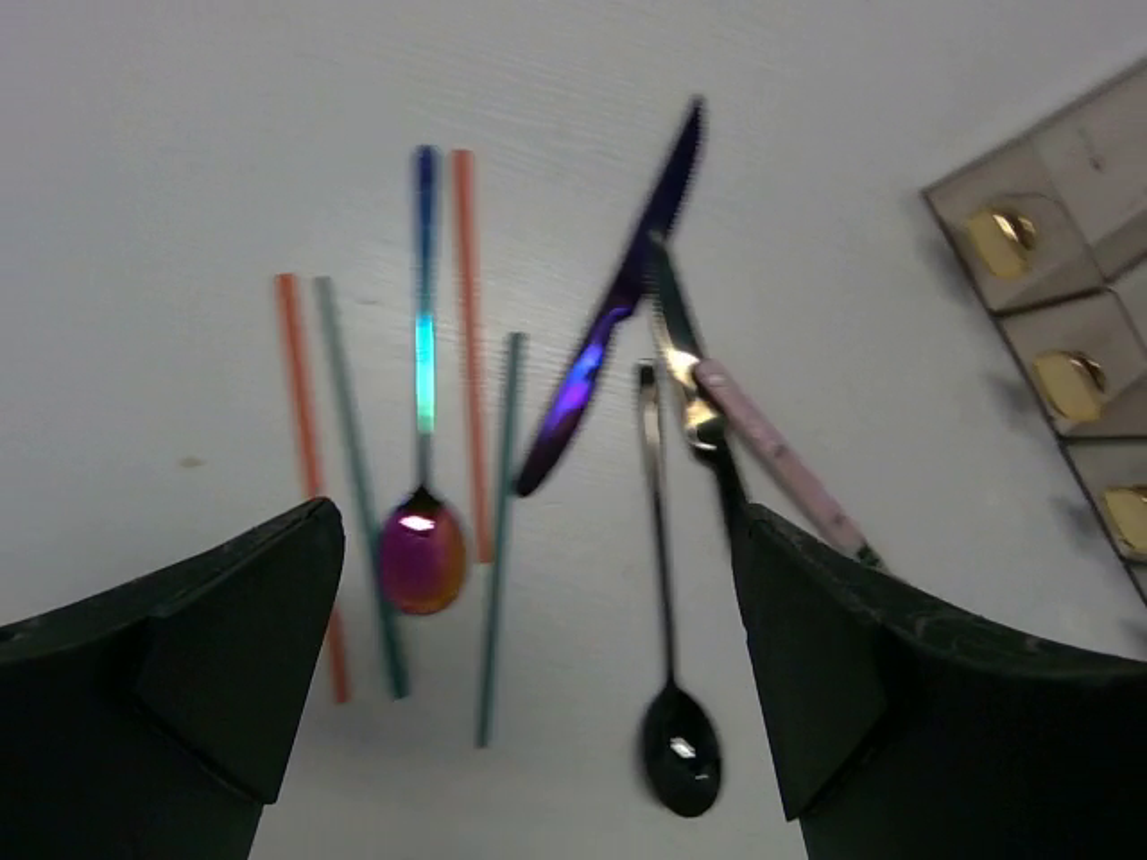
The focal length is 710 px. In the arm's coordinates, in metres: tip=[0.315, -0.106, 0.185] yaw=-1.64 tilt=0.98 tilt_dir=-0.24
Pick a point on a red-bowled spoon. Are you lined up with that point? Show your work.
Red-bowled spoon: pixel (423, 547)
Spot straight below the gripper: (457, 501)
Gap right in the image: about -0.016 m
Gap up in the image: about -0.019 m
Image right, in the arm's axes = (cos(yaw), sin(yaw)) = (cos(-1.64), sin(-1.64)) = (-0.069, -0.998)
Image up, in the arm's axes = (-sin(yaw), cos(yaw)) = (0.998, -0.069)
Move = gap right * image right + gap up * image up = -0.016 * (-0.069, -0.998) + (-0.019) * (0.998, -0.069) = (-0.018, 0.017) m
New position = tip + move = (0.315, -0.106) + (-0.018, 0.017) = (0.297, -0.089) m
Distance to move = sqrt((-0.018)^2 + 0.017^2) = 0.025 m
Lined up (within 0.02 m)? 0.025 >= 0.02, so no
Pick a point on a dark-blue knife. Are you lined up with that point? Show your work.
Dark-blue knife: pixel (606, 332)
Spot straight below the gripper: (457, 501)
Gap right in the image: about 0.068 m
Gap up in the image: about 0.079 m
Image right, in the arm's axes = (cos(yaw), sin(yaw)) = (cos(-1.64), sin(-1.64)) = (-0.069, -0.998)
Image up, in the arm's axes = (-sin(yaw), cos(yaw)) = (0.998, -0.069)
Move = gap right * image right + gap up * image up = 0.068 * (-0.069, -0.998) + 0.079 * (0.998, -0.069) = (0.074, -0.073) m
New position = tip + move = (0.315, -0.106) + (0.074, -0.073) = (0.389, -0.179) m
Distance to move = sqrt(0.074^2 + (-0.073)^2) = 0.104 m
Lined up (within 0.02 m)? 0.104 >= 0.02, so no
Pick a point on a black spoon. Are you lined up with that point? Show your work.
Black spoon: pixel (671, 690)
Spot straight below the gripper: (457, 501)
Gap right in the image: about 0.101 m
Gap up in the image: about -0.090 m
Image right, in the arm's axes = (cos(yaw), sin(yaw)) = (cos(-1.64), sin(-1.64)) = (-0.069, -0.998)
Image up, in the arm's axes = (-sin(yaw), cos(yaw)) = (0.998, -0.069)
Move = gap right * image right + gap up * image up = 0.101 * (-0.069, -0.998) + (-0.090) * (0.998, -0.069) = (-0.097, -0.095) m
New position = tip + move = (0.315, -0.106) + (-0.097, -0.095) = (0.218, -0.201) m
Distance to move = sqrt((-0.097)^2 + (-0.095)^2) = 0.136 m
Lined up (within 0.02 m)? 0.136 >= 0.02, so no
